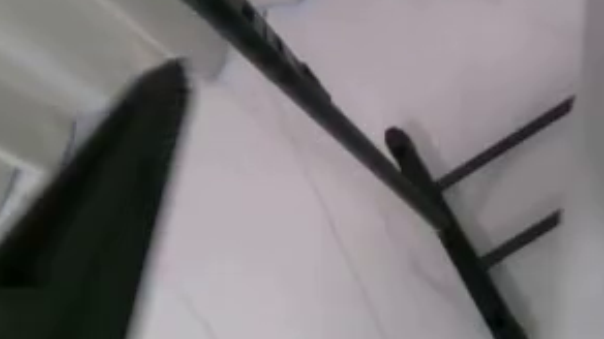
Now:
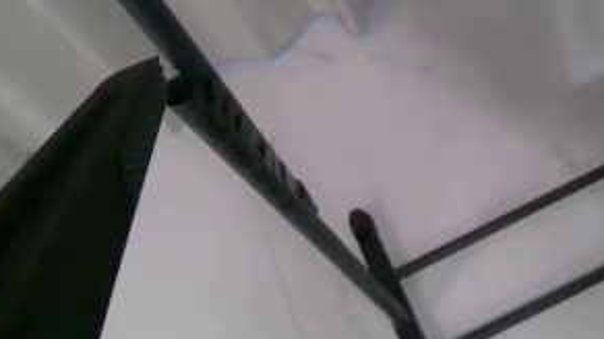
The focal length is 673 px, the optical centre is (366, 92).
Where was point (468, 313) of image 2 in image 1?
[514, 216]
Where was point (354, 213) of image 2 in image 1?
[390, 132]
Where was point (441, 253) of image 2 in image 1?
[481, 159]
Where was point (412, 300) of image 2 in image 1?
[455, 209]
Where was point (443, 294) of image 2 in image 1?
[487, 200]
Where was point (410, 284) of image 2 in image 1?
[452, 193]
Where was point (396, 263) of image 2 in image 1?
[436, 175]
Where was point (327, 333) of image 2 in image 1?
[374, 253]
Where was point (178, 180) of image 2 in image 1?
[217, 124]
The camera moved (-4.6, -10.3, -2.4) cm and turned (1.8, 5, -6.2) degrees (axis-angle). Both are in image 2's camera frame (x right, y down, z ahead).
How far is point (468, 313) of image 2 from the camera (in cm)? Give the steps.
Same point in image 1: (514, 216)
Lens distortion: small
Corrected for the turn = (514, 216) rotated by (-1.8, -5, 6.2) degrees = (439, 248)
Shift in y = 248 - 313 = -65 px
Pixels from centre = 248 - 92 = 156 px
Depth = (focal length · move down - pixels from centre · move ahead) / shift = (673 · (-10.3) - 156 · (-2.4)) / (-65) = (-6931.9 - (-374.4)) / (-65) = -6557.5 / (-65) = 100.9 cm
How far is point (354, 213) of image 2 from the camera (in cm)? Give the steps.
Same point in image 1: (390, 132)
Lens distortion: small
Corrected for the turn = (390, 132) rotated by (-1.8, -5, 6.2) degrees = (326, 152)
Shift in y = 152 - 213 = -61 px
Pixels from centre = 152 - 92 = 60 px
Depth = (focal length · move down - pixels from centre · move ahead) / shift = (673 · (-10.3) - 60 · (-2.4)) / (-61) = (-6931.9 - (-144)) / (-61) = -6787.9 / (-61) = 111.3 cm
